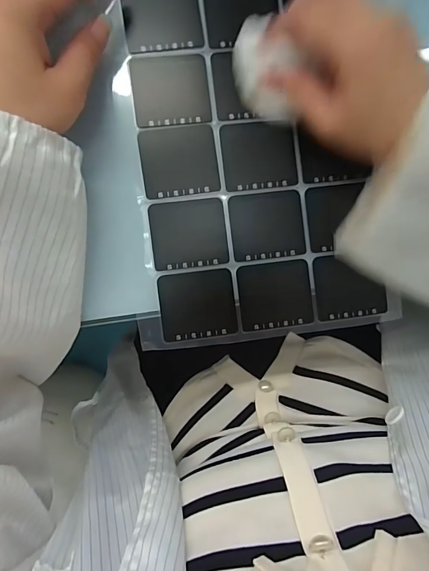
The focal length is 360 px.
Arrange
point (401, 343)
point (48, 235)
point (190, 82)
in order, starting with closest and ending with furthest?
point (48, 235)
point (190, 82)
point (401, 343)

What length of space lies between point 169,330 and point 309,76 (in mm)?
198

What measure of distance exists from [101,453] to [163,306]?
15.6 cm

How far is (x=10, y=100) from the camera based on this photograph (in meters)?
0.197

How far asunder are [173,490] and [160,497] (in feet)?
0.037

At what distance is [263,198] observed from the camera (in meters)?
0.268

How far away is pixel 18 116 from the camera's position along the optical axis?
0.202 meters

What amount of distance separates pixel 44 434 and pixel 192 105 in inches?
21.42

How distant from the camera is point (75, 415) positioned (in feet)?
1.580

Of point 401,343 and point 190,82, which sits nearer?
point 190,82

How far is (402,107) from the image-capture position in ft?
0.657

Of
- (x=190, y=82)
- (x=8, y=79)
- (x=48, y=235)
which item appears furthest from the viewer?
(x=190, y=82)

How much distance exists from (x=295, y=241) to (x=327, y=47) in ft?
0.409

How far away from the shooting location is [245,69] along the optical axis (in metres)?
0.248

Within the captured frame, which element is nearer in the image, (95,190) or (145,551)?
(145,551)

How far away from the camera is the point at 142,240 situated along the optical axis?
0.281 m

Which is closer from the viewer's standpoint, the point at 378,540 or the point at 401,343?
the point at 378,540

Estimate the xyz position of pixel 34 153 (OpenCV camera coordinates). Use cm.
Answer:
(-10.2, -7.6, 20.8)

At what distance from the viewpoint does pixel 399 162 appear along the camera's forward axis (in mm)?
210

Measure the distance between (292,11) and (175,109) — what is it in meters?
0.098

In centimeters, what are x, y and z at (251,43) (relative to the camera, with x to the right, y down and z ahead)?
(2.6, -16.7, 24.1)

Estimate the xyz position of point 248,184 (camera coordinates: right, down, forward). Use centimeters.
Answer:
(2.6, -7.7, 26.7)

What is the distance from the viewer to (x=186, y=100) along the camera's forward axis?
0.864ft
